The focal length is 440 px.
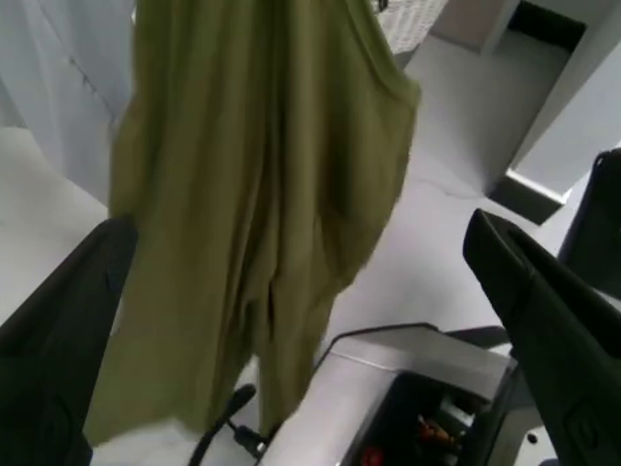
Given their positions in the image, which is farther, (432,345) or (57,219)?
(57,219)

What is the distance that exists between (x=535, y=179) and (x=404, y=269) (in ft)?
1.230

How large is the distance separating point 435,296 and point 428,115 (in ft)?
1.896

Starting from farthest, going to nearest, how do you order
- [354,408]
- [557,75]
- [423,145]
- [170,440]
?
[557,75]
[423,145]
[170,440]
[354,408]

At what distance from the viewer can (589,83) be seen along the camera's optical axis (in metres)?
0.860

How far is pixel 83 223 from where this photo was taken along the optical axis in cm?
96.4

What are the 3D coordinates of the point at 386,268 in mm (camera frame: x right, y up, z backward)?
(173, -81, -1023)

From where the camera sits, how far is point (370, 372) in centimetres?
62.2

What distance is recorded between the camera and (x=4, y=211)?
3.139 ft

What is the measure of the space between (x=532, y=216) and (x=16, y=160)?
1.320 meters

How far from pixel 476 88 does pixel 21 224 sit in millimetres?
1348

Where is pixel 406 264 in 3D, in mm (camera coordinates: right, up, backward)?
(221, -73, -1037)

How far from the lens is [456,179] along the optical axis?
1.193m

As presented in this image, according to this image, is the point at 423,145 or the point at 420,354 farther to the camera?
the point at 423,145

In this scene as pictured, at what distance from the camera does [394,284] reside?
1005 mm

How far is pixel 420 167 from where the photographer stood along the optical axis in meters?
1.199

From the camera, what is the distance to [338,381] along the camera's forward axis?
61.0 cm

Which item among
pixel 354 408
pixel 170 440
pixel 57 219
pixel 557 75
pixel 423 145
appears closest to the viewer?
pixel 354 408

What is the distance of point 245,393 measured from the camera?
802mm

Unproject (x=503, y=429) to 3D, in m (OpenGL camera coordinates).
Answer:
(0.152, -0.155, -0.355)

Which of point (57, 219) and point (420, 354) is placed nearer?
point (420, 354)

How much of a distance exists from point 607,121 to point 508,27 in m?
0.876

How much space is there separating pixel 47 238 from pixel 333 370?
73.5 centimetres
